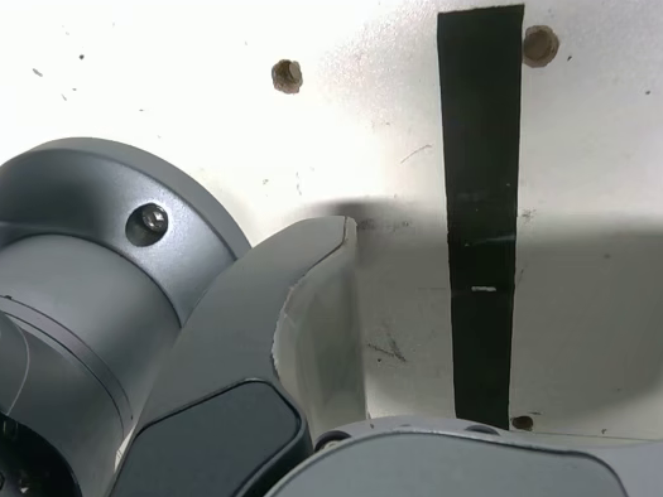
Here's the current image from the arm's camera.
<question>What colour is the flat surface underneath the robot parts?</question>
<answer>The surface is white or off-white.</answer>
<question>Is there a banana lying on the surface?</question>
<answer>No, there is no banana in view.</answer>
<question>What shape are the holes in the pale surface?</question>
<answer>Roughly round</answer>
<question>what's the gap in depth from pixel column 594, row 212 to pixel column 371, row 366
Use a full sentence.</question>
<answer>Taking pixel column 594, row 212 as the reference, pixel column 371, row 366 is farther away by 49 millimeters.</answer>
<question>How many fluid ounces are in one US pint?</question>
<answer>16 fluid ounces</answer>
